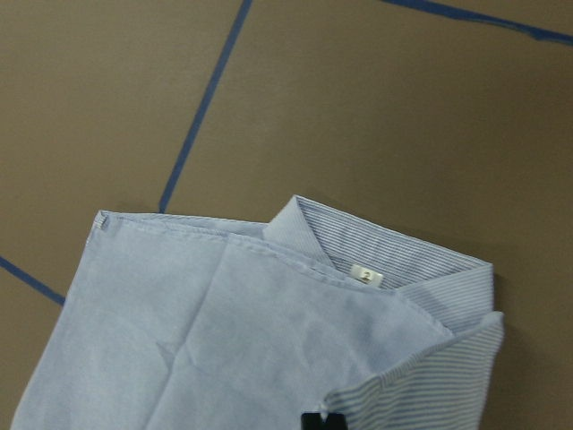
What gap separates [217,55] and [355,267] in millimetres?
245

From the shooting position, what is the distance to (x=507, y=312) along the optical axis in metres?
0.309

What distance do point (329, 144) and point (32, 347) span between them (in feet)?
1.252

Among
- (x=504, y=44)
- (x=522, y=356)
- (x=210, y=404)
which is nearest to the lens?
(x=522, y=356)

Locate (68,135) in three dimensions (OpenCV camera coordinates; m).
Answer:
(-0.243, -0.087, 0.459)

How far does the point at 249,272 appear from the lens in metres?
0.364

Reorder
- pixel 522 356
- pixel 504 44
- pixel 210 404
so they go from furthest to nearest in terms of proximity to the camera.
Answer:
1. pixel 210 404
2. pixel 504 44
3. pixel 522 356

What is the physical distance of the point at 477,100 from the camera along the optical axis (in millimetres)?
330

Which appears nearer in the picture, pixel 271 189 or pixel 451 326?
pixel 451 326

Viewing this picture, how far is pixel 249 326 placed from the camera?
1.187 ft

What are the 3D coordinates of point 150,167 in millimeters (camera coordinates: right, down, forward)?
(-138, -46, 419)

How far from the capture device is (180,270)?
39.0 cm

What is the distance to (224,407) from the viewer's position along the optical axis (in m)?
0.361

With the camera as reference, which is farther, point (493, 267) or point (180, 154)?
point (180, 154)

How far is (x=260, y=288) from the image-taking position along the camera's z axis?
35.9 cm

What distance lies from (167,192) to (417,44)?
26.5 centimetres

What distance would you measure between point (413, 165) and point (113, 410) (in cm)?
36.1

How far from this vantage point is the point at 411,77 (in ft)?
1.141

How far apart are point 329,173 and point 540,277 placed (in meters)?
0.181

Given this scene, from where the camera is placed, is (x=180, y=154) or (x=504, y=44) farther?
(x=180, y=154)

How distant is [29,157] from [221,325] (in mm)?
306

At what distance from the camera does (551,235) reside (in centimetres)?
30.5

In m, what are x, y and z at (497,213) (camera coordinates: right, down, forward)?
(0.161, 0.000, 0.318)
